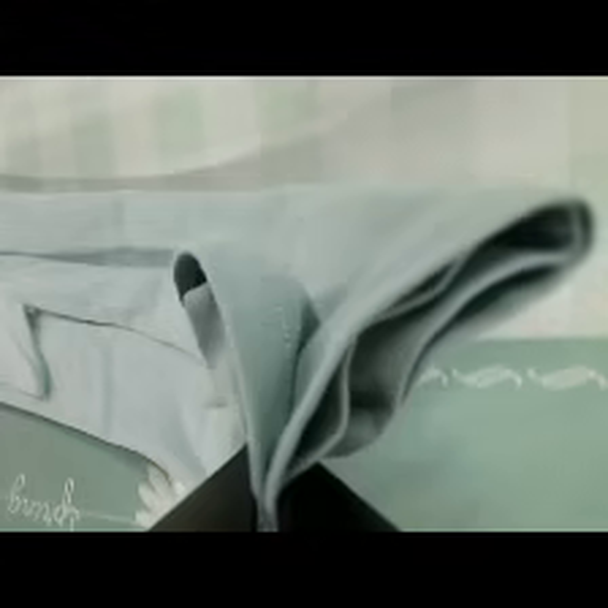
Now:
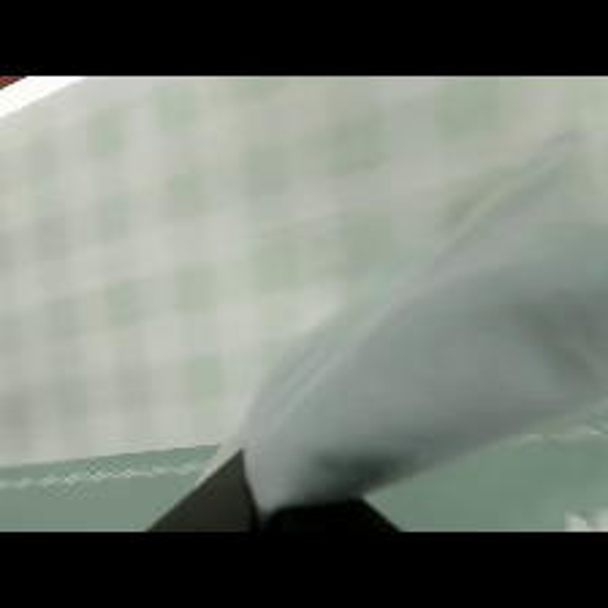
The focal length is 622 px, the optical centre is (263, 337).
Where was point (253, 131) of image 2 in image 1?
out of view
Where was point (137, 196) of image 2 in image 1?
out of view
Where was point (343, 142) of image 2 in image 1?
out of view
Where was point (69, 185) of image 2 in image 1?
out of view
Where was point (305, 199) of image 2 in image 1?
out of view
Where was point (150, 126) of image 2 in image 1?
out of view
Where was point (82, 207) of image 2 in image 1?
out of view
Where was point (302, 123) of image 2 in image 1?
out of view
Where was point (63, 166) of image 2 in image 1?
out of view
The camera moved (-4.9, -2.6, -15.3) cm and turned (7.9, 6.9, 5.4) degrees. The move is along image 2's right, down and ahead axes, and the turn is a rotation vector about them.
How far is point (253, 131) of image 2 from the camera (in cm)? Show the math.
Match in image 1: out of view, so can't triangulate
Estimated depth ≈ 52.3 cm
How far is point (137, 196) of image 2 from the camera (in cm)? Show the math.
Match in image 1: out of view, so can't triangulate
Estimated depth ≈ 57.6 cm
